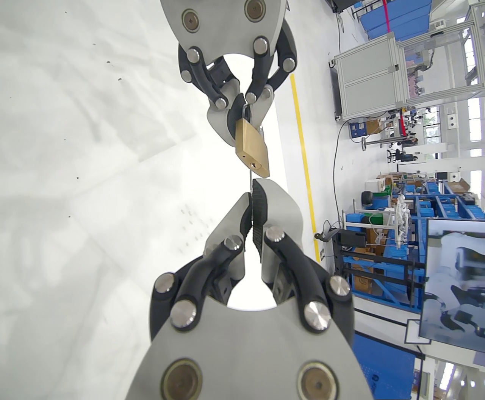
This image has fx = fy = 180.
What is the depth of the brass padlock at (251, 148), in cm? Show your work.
Real size ≈ 4.0 cm
Opposite edges: (249, 122), (253, 171)
Apparent size = √((253 - 249)² + (171 - 122)²) = 49 px
Depth = focal length × real size / apparent size = 180 × 4.0 / 49 = 14.7 cm
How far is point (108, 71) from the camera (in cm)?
21.4
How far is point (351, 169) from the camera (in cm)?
330.2
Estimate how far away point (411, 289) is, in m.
1.806
